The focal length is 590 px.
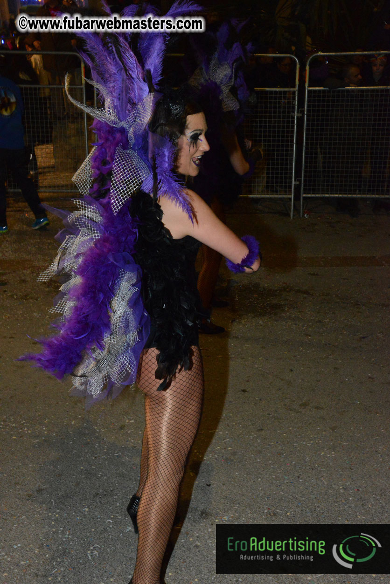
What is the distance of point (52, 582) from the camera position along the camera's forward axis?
249 centimetres

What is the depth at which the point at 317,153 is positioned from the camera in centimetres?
856

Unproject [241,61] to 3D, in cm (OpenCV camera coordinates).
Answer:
(34, -166, 427)

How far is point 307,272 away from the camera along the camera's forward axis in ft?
20.6

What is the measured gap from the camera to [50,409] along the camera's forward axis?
12.4 feet

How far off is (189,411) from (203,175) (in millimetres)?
2192

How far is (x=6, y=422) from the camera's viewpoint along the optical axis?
3617mm

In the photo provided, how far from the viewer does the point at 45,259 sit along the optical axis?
6656 mm

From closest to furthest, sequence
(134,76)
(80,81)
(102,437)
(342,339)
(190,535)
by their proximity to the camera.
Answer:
1. (134,76)
2. (190,535)
3. (102,437)
4. (342,339)
5. (80,81)

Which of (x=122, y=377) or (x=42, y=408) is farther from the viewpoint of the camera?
(x=42, y=408)

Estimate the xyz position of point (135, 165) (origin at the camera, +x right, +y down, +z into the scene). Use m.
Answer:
(-0.21, -0.45, 2.12)

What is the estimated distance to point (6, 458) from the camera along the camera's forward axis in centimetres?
328

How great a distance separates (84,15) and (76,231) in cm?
149

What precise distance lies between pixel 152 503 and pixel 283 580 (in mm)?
747

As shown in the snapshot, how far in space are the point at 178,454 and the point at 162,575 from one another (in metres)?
0.58

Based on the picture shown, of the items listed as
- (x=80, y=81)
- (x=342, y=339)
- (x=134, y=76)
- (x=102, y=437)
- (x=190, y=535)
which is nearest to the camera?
(x=134, y=76)

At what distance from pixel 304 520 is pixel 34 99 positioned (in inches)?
300

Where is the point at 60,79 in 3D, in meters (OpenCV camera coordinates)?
(-2.31, -3.66, 10.23)

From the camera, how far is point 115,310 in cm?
217

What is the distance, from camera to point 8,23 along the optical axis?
15086 millimetres

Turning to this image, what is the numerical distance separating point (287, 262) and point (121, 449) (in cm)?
372

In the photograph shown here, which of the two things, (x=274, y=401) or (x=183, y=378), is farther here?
(x=274, y=401)
